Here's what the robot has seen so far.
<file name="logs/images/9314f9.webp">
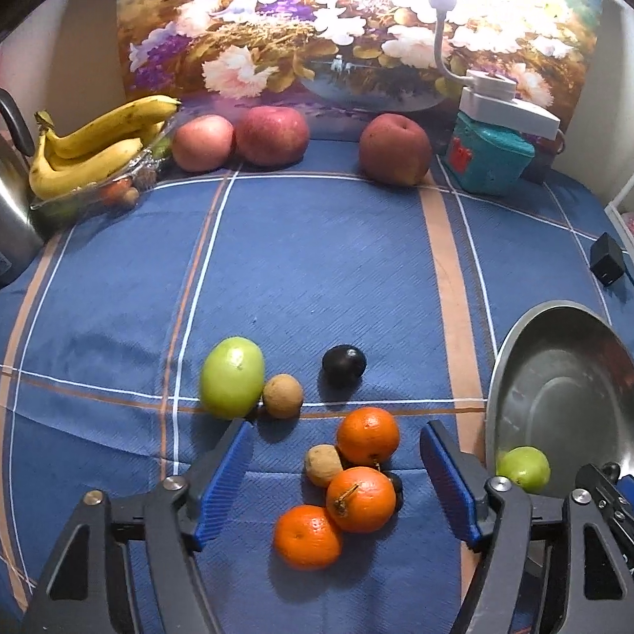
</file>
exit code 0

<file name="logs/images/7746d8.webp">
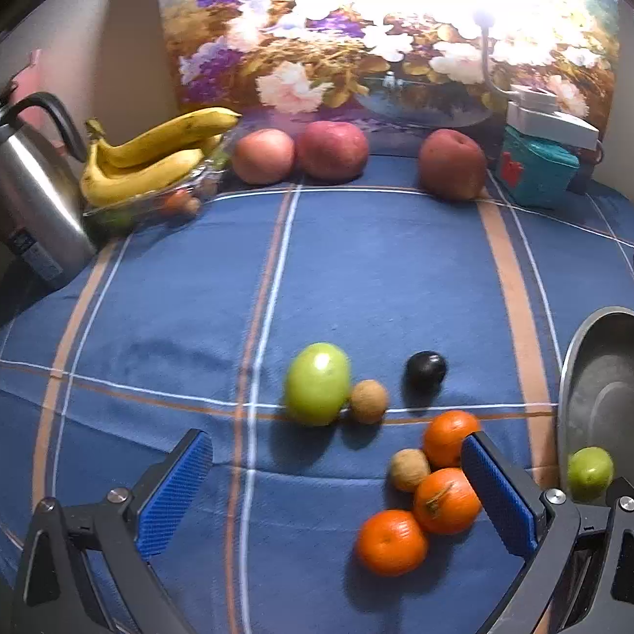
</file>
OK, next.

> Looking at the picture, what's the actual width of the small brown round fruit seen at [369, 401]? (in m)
0.024
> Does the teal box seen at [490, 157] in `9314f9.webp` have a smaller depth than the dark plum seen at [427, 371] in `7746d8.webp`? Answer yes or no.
no
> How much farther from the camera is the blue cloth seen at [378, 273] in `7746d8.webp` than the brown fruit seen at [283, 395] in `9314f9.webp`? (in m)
0.064
